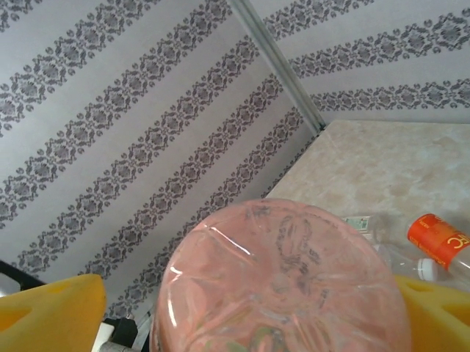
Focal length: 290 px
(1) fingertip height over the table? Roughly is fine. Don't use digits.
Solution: Seventeen inches
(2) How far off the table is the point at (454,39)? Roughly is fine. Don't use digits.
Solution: Seven inches
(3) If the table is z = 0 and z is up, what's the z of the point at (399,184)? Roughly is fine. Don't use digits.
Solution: Zero inches
